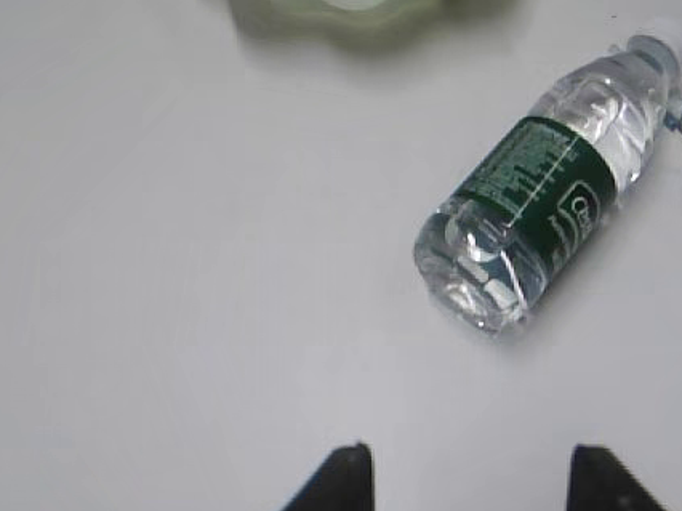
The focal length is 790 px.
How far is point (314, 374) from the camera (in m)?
0.355
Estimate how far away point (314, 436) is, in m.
0.343
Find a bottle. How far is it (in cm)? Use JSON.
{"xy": [490, 249], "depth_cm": 32.1}
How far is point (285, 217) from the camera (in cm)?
39.4
